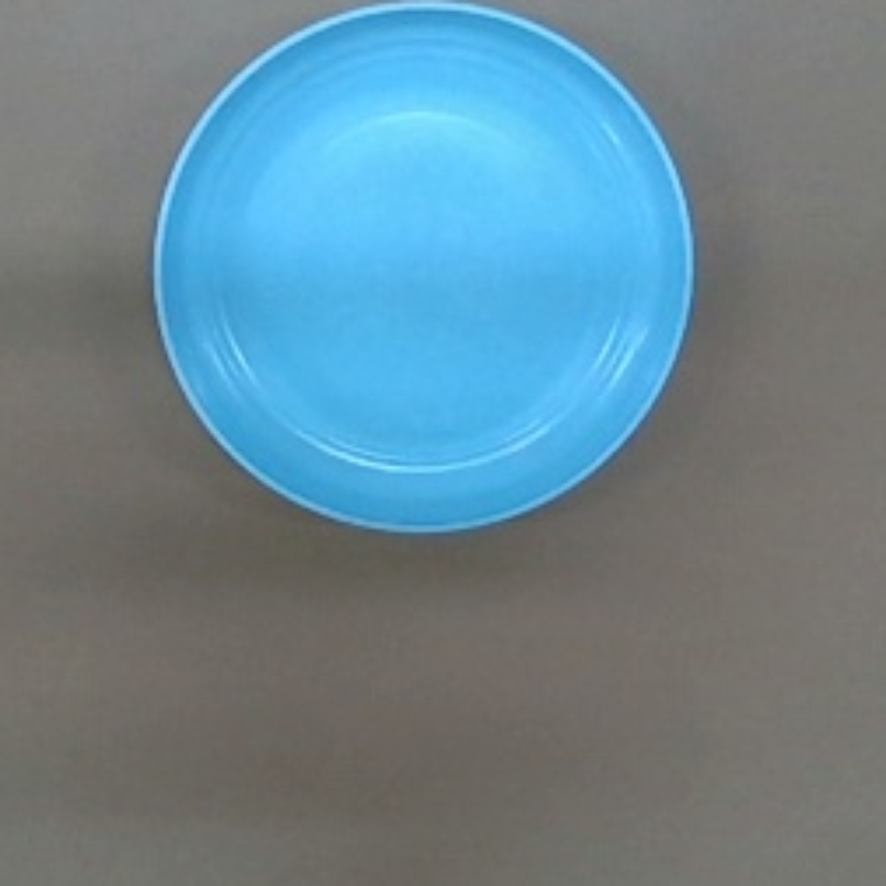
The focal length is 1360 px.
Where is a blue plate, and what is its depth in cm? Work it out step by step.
Position in the image: (421, 239)
Opposite edges: (155, 266), (691, 266)
Span in pixels = 691 - 155 = 536 px
Real span ≈ 19.7 cm
Depth = focal length × real span / span in pixels = 1360 × 19.7 / 536 = 50.0 cm
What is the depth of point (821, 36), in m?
0.49
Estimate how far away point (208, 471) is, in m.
0.54
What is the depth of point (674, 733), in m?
0.58
